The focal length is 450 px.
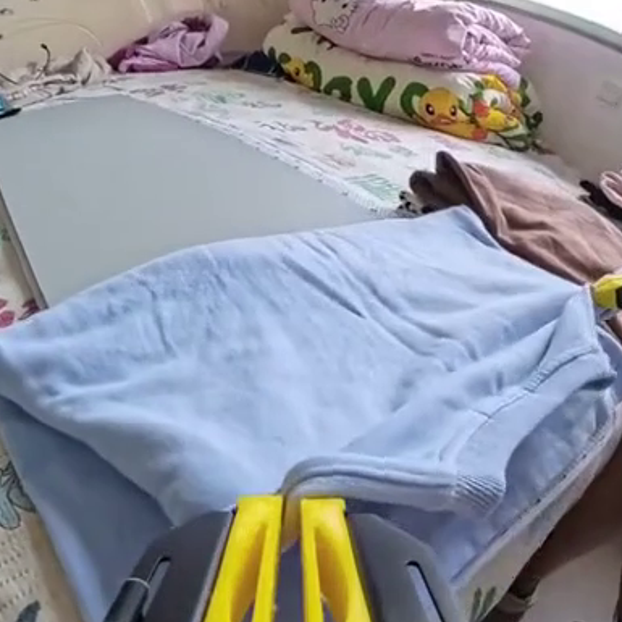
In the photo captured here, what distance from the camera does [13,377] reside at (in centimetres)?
24.9

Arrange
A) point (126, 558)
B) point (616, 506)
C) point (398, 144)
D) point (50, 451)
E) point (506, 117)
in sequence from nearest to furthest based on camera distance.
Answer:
1. point (126, 558)
2. point (50, 451)
3. point (616, 506)
4. point (398, 144)
5. point (506, 117)

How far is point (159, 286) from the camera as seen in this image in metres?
0.32

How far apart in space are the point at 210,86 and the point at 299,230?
115.7 cm

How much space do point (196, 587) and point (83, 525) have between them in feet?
0.58

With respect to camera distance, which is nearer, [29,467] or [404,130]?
[29,467]

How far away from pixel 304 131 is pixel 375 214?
461mm

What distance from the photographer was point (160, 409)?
0.25 m

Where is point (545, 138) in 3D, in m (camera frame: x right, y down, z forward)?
(0.867, -0.723, 1.633)

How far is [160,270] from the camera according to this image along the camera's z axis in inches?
12.83

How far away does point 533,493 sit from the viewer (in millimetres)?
306

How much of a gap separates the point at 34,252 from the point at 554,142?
176.4cm

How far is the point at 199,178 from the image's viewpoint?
662mm

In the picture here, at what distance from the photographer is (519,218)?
0.64 metres

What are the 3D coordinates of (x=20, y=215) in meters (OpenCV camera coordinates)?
(-0.368, -0.153, 0.539)

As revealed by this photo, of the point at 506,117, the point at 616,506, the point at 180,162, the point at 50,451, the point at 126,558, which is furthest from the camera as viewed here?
the point at 506,117

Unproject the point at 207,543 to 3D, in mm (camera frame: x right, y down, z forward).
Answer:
(-23, 50, 89)

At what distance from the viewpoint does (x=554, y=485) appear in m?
0.32

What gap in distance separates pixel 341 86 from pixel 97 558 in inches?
62.74

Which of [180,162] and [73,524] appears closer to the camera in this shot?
[73,524]

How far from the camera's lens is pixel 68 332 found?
280 mm

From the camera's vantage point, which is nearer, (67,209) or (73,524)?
(73,524)

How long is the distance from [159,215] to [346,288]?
11.43 inches
